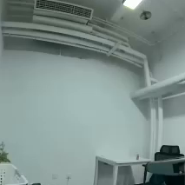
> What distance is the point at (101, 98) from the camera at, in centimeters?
277.3 centimeters
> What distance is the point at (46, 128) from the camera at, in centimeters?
201.2 centimeters
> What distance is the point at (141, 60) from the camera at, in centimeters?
312.1 centimeters
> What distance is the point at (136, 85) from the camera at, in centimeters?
345.8 centimeters
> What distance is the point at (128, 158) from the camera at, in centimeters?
233.1 centimeters
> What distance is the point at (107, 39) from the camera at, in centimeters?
263.5 centimeters
